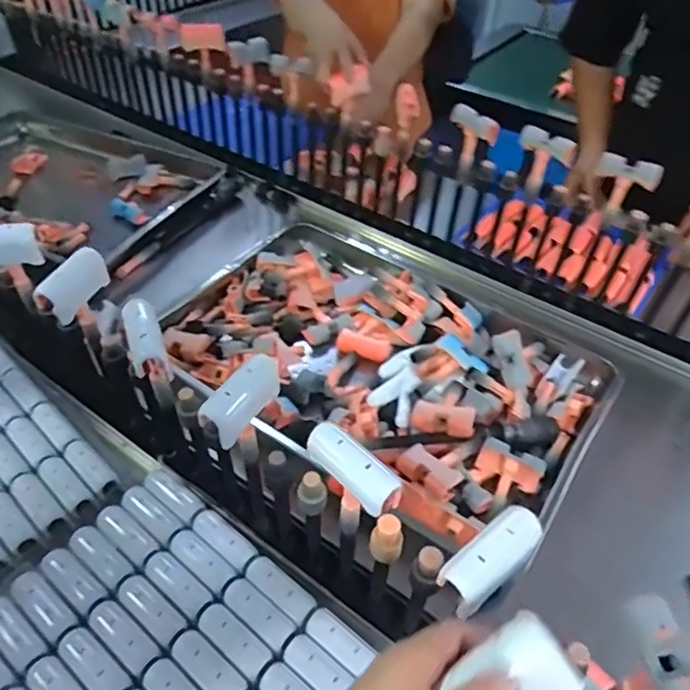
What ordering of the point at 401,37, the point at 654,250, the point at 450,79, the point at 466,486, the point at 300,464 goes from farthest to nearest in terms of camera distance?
1. the point at 450,79
2. the point at 401,37
3. the point at 654,250
4. the point at 466,486
5. the point at 300,464

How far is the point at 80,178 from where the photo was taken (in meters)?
1.367

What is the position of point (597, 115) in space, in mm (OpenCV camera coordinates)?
(513, -467, 1184)

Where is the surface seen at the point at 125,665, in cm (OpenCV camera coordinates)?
(-19.6, 28.6, 50.7)

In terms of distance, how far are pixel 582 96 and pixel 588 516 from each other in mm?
829

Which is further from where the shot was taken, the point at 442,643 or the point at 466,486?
the point at 466,486

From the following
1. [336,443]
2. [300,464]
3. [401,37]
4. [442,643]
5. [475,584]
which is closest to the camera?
[442,643]

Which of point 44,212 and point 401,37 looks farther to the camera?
point 44,212

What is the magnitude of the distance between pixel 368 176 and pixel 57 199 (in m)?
0.754

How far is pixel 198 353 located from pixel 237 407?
357 millimetres

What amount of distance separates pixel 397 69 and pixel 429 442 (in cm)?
76.9

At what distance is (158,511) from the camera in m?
0.615

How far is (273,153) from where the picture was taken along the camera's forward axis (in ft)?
3.720

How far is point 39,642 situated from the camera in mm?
514

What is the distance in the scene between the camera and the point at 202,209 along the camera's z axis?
1.074m

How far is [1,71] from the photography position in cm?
146.2

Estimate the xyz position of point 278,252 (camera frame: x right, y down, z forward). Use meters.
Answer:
(-0.109, -0.153, 0.948)

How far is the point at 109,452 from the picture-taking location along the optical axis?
26.16 inches

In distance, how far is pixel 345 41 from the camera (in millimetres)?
928

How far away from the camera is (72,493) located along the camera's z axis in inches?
24.61

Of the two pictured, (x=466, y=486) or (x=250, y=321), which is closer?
(x=466, y=486)

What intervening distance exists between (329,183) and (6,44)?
1.052 m

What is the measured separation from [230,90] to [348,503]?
0.914m
